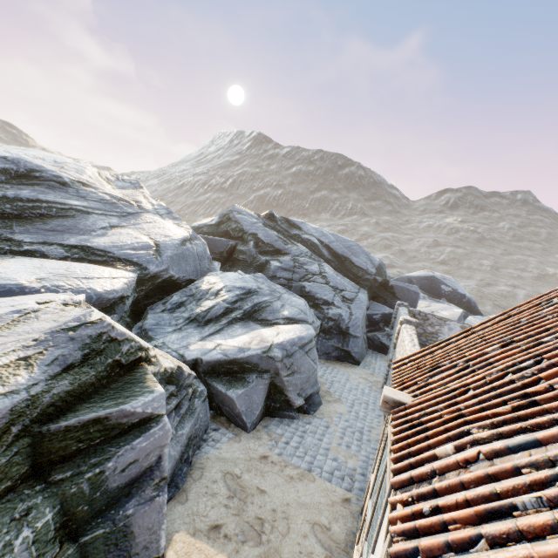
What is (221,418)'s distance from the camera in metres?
7.82

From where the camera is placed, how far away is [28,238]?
8672 mm

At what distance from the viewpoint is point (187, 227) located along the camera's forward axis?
13.2m

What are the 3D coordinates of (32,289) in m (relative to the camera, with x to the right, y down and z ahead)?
(-5.30, 0.22, 6.01)

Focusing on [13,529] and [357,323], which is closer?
[13,529]

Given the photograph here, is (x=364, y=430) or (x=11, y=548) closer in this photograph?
(x=11, y=548)

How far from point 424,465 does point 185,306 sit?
357 inches

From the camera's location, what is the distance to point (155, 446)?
3799 millimetres

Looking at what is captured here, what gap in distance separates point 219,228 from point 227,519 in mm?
16741

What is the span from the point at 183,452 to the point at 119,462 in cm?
287

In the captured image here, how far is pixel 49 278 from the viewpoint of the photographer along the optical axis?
21.6ft

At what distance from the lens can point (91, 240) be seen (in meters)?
9.61

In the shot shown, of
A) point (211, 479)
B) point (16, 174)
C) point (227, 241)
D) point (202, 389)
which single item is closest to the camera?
point (211, 479)

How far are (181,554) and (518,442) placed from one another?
5.05m

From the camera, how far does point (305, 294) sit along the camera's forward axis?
15164mm

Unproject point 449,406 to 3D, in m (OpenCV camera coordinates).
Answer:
(2.14, 1.61, 3.51)

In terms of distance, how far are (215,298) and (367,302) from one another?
31.2ft

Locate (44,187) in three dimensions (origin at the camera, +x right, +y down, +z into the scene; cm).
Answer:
(-898, -353, 1070)

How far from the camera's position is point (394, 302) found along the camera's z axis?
63.0 ft

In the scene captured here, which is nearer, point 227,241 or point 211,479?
point 211,479

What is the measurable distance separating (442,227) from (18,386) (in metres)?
91.8

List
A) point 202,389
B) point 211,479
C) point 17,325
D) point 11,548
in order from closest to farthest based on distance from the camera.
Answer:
point 11,548 < point 17,325 < point 211,479 < point 202,389

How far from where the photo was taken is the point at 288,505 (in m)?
5.62
